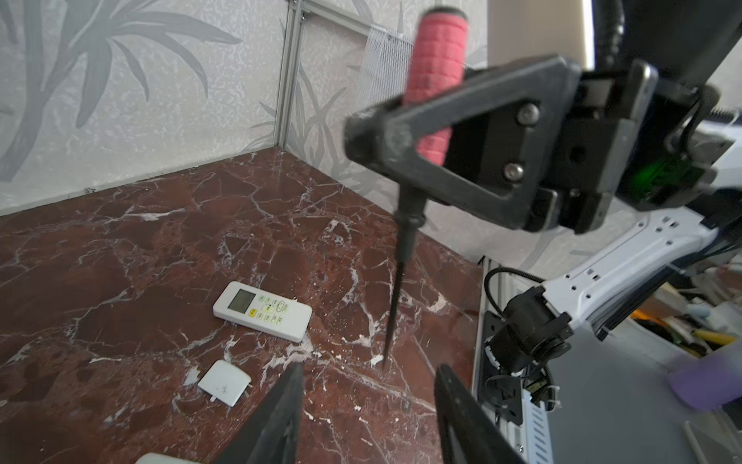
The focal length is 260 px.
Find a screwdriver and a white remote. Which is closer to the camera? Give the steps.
Screwdriver: at (439, 50), depth ≈ 9.3 cm
White remote: at (245, 305), depth ≈ 37.9 cm
Depths: 9.3 < 37.9
Answer: screwdriver
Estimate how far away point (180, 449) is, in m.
0.260
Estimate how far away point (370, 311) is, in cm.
46.8
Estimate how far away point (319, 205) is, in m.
0.659
